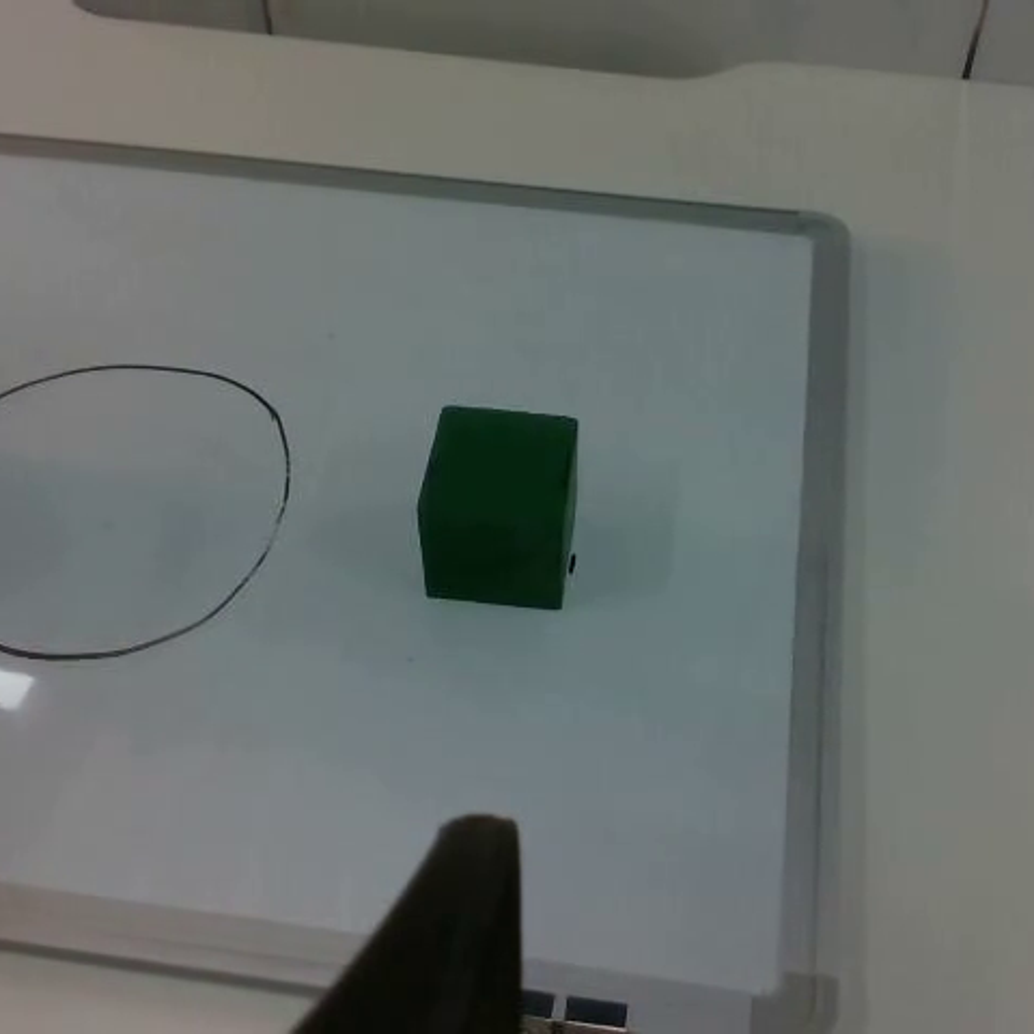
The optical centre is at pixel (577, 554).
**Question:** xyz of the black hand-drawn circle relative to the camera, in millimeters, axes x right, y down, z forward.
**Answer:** (-194, -78, 547)

